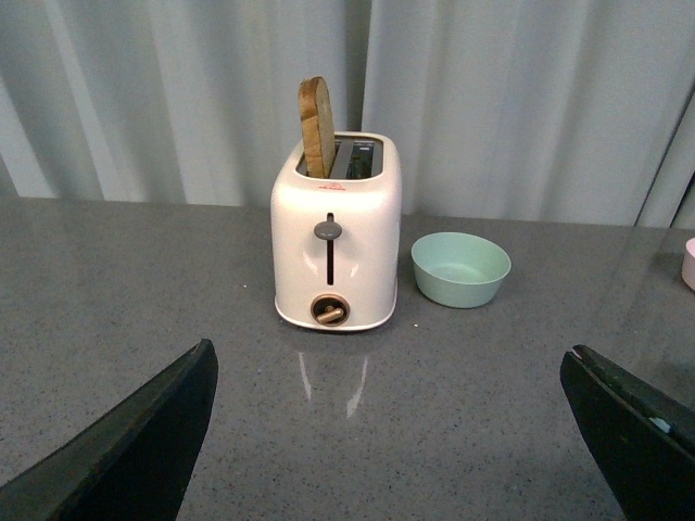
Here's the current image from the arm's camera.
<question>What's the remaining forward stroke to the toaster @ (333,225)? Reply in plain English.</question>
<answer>26.5 cm or so.</answer>
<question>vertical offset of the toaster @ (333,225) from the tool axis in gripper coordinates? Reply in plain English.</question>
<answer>It's 8.7 cm down in the gripper's frame.</answer>
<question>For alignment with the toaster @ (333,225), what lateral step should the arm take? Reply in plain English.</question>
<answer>Close to 2.0 cm left.</answer>
